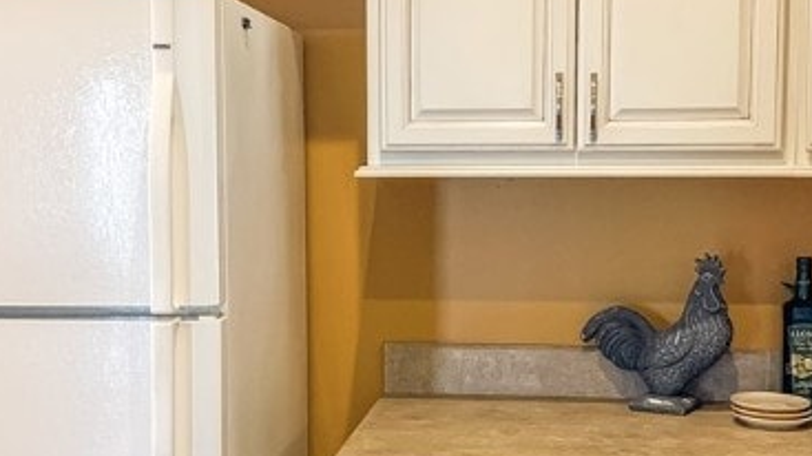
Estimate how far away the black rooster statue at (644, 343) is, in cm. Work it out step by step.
Edge pixels: (582, 342), (724, 267)
True size ≈ 31.3 cm
Size in the image = √((724 − 582)² + (342 − 267)²) = 161 px
Focal length ≈ 1180 px
Depth = focal length × true size / size in the image = 1180 × 31.3 / 161 = 229.4 cm
